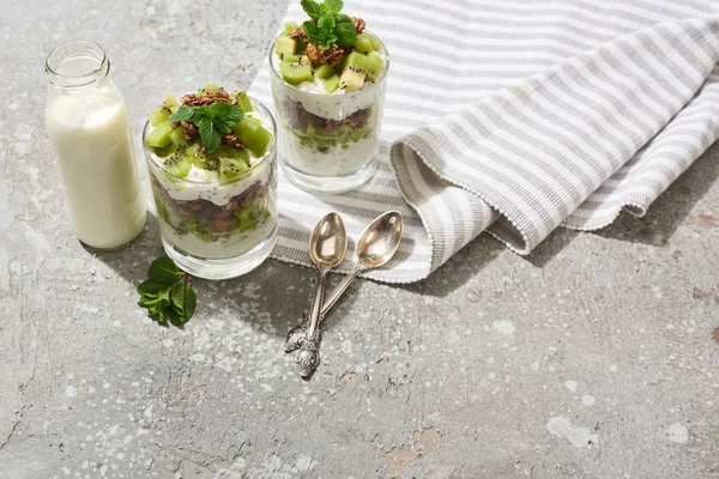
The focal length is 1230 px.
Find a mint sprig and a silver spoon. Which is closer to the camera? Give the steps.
Mint sprig: at (210, 121), depth ≈ 69.6 cm
Silver spoon: at (325, 261), depth ≈ 79.1 cm
Comparison: 69.6 < 79.1
Closer to the camera: mint sprig
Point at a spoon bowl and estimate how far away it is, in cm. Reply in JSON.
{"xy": [380, 240], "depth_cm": 80.4}
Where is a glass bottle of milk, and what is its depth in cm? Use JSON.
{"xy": [94, 146], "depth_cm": 72.7}
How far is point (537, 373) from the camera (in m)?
0.753
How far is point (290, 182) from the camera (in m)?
0.847
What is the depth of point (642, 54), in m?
0.907
